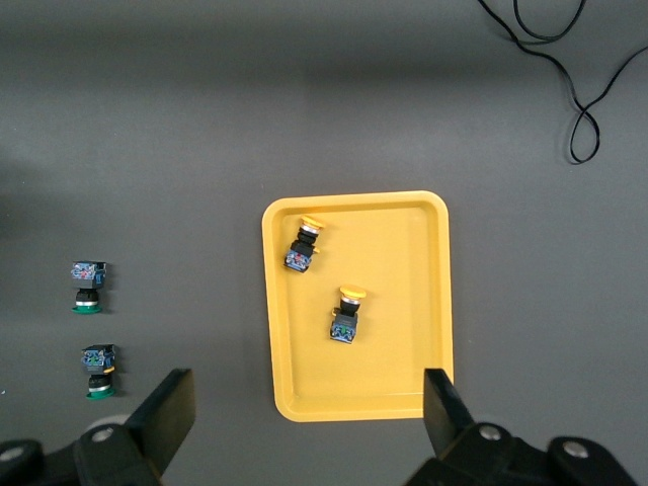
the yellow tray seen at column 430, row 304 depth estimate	588 millimetres.
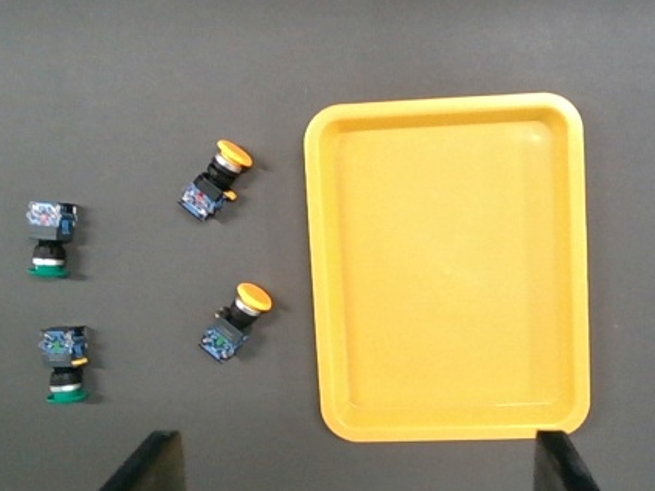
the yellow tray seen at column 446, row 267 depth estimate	596 millimetres.
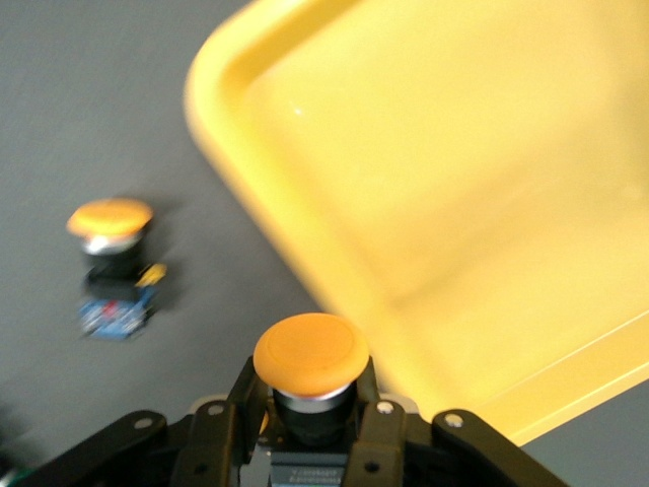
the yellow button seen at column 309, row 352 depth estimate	131 millimetres.
